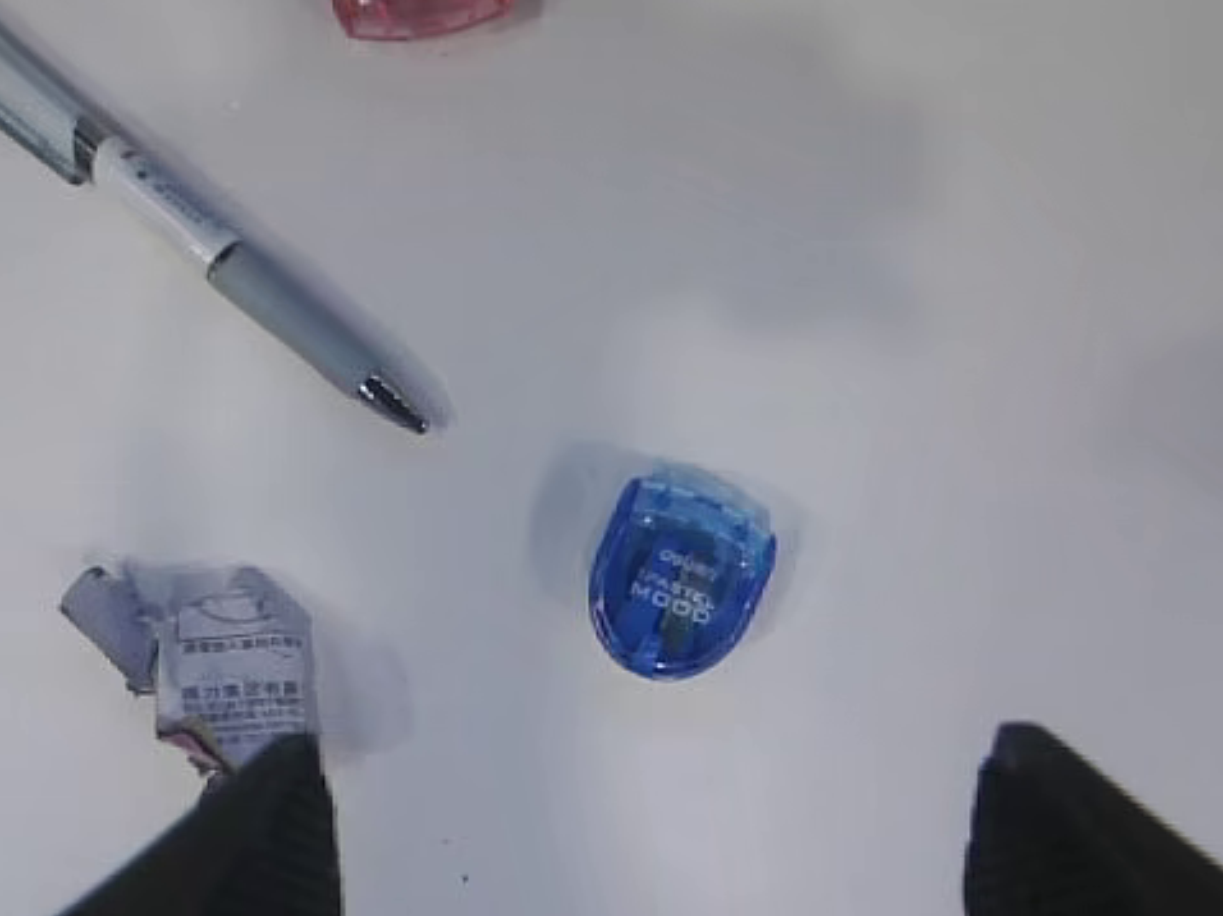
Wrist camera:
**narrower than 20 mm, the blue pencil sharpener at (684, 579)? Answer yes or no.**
No

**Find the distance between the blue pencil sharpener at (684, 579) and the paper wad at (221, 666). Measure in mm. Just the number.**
99

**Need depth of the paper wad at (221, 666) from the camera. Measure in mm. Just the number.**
264

